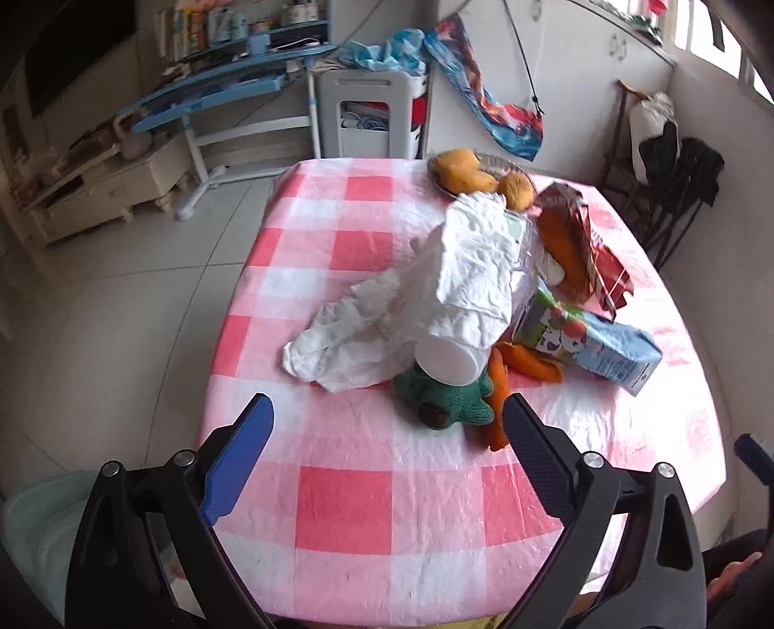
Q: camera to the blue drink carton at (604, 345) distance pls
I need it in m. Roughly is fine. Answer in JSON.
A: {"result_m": 0.16}
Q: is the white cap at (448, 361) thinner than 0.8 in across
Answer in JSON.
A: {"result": false}
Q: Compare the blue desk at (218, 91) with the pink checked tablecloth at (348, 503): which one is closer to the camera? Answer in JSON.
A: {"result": "pink checked tablecloth"}
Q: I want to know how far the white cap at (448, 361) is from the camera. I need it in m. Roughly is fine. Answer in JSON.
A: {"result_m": 0.15}
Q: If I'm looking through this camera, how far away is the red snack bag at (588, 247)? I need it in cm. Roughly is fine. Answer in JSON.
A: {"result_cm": 21}
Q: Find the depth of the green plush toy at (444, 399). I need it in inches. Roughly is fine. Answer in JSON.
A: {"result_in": 7}
